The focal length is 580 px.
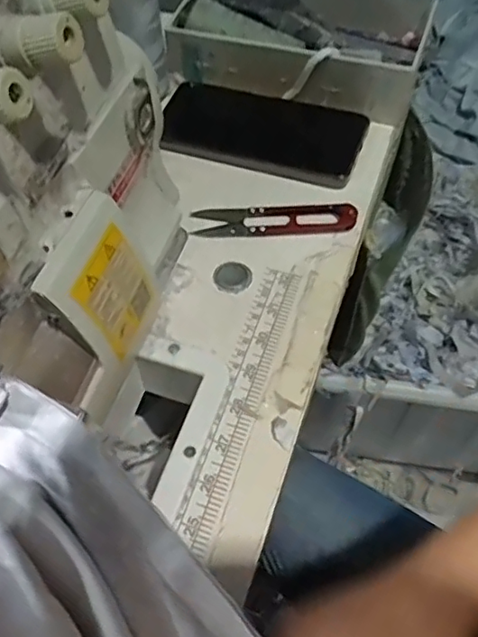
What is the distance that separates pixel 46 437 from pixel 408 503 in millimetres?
1061

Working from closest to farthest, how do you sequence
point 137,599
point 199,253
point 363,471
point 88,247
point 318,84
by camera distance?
1. point 137,599
2. point 88,247
3. point 199,253
4. point 318,84
5. point 363,471

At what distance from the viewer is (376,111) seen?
488mm

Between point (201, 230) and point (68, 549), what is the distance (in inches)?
10.64

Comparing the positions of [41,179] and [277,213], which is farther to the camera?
[277,213]

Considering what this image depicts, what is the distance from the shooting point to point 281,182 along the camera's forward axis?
46.7 cm

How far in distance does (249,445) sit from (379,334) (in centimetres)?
56.8

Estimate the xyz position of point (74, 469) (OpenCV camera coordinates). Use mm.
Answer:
(-65, 59, 224)

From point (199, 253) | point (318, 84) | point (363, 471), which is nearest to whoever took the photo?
point (199, 253)

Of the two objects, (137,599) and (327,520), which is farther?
(327,520)

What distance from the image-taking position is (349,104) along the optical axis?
0.489m

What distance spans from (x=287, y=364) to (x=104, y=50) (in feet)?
0.678

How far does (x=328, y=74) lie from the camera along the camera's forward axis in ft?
1.571

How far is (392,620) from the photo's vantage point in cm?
24.2

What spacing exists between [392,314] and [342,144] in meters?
0.455

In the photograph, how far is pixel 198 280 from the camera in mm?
405

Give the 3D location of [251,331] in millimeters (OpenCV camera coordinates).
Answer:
(8, 9, 383)

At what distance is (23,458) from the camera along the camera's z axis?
218 mm

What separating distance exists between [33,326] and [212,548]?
14.9 centimetres

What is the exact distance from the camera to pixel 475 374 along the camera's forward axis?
87.5 centimetres

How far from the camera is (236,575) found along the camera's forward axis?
29.8cm

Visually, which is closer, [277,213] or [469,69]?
[277,213]

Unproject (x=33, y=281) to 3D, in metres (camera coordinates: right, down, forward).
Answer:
(-0.098, -0.018, 0.274)
